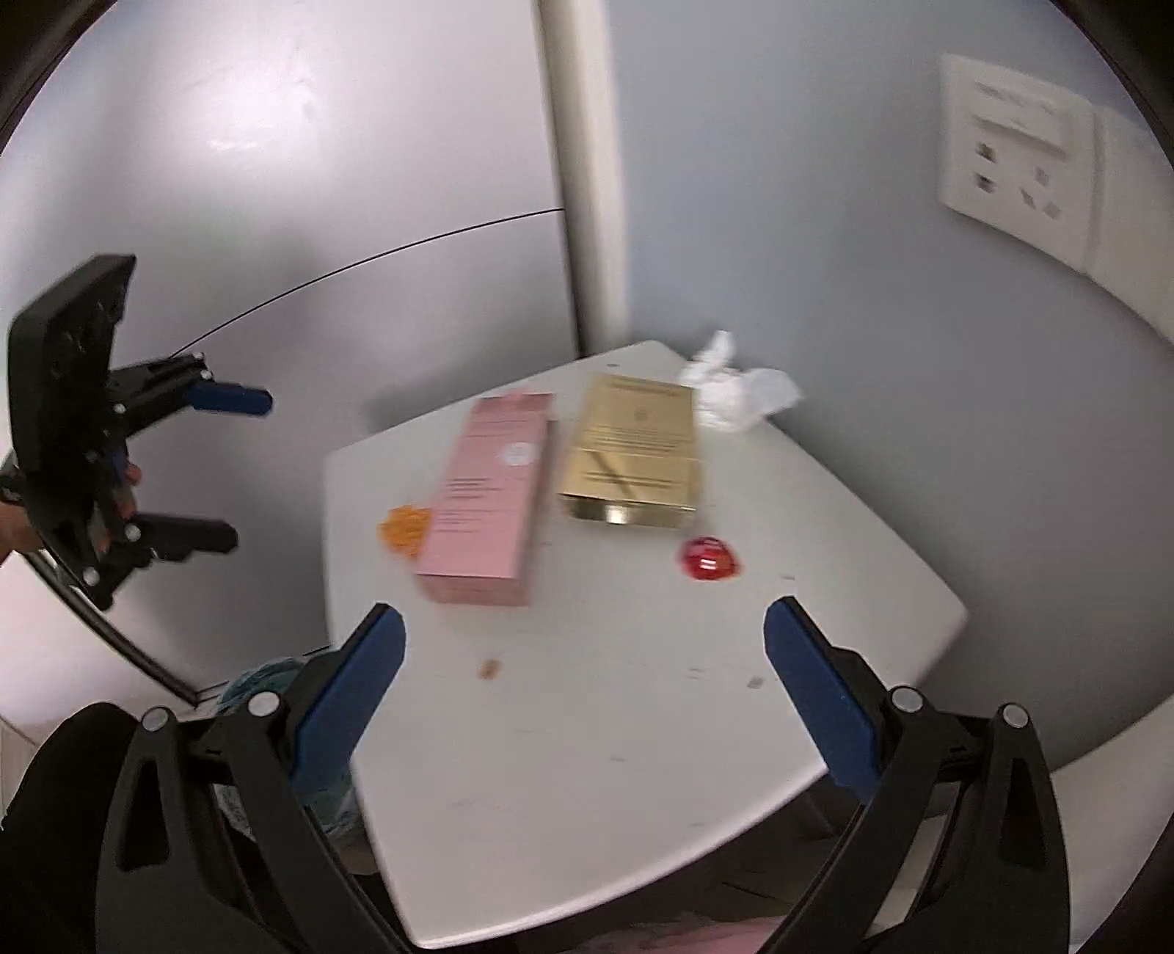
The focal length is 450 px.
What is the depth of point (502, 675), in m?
0.20
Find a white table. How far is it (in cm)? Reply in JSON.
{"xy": [866, 617], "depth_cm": 19.7}
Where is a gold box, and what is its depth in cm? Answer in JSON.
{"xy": [635, 452], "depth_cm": 26.0}
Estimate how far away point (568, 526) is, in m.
0.26
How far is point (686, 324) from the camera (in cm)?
38.0
